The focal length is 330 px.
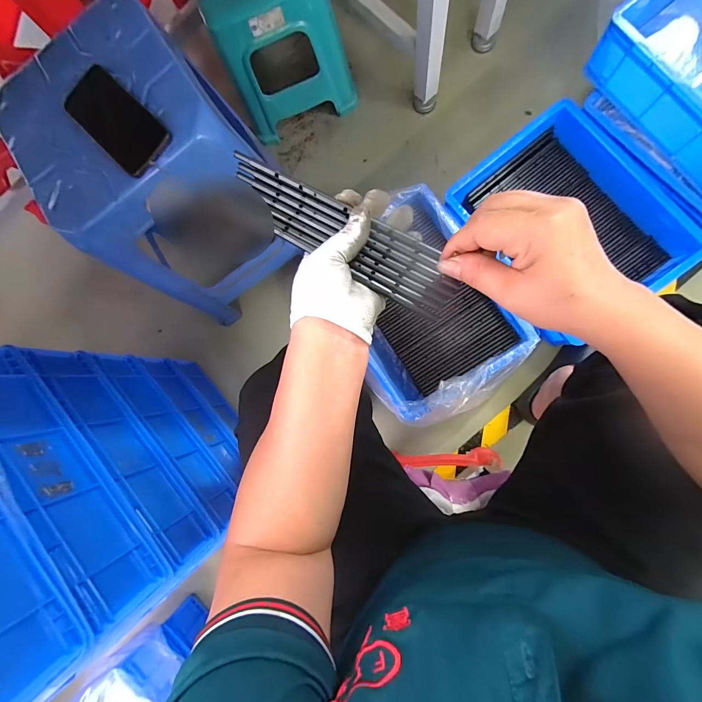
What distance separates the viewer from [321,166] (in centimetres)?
85.3

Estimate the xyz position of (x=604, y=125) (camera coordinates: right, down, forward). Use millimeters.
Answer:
(517, -459, 670)

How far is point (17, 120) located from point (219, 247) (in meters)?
0.471

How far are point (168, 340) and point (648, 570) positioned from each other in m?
0.992

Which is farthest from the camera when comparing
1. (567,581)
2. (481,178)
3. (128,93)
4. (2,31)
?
(2,31)

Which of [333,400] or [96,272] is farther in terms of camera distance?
[96,272]

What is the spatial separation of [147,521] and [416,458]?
47.6cm

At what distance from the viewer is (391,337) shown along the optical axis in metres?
0.748

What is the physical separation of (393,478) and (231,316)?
1.915 ft

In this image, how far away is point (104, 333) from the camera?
3.115 feet

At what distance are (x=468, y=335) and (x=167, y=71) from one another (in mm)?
644

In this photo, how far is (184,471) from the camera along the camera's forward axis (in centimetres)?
55.2

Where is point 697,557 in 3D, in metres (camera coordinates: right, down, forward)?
(0.309, 0.184, 0.294)

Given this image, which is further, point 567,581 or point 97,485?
point 97,485

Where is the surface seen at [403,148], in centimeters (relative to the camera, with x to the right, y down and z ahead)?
(12.9, -49.6, 80.6)

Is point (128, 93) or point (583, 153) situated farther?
point (583, 153)

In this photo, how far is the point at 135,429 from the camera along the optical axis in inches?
21.05

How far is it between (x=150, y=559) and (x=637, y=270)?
1.000 m

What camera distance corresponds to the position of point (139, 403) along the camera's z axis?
0.582m

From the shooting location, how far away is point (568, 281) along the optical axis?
0.658 ft

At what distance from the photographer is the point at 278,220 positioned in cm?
29.5

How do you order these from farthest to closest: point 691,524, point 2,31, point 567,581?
point 2,31
point 691,524
point 567,581

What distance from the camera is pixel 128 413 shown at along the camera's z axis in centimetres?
54.7
